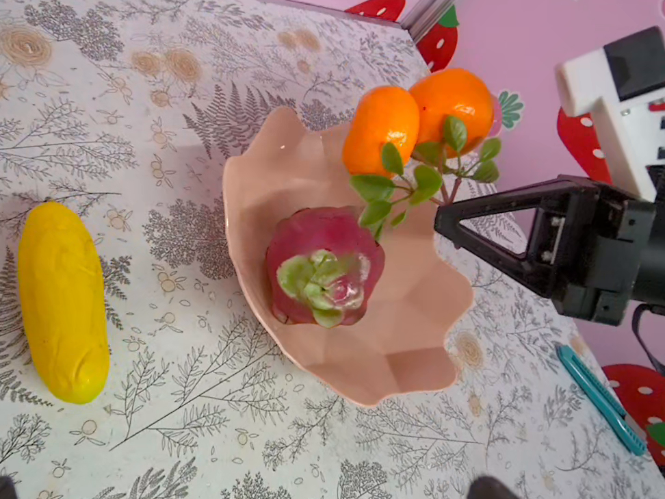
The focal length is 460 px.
In camera coordinates, the surface at 492,413 has a depth of 49cm.
Along the camera's viewing axis, the surface at 650,96 is 25cm out.
The estimated depth of the surface at 307,54 from the camera is 57cm.
Between the surface at 209,194 and the surface at 462,426, the one that comes first in depth is the surface at 209,194.
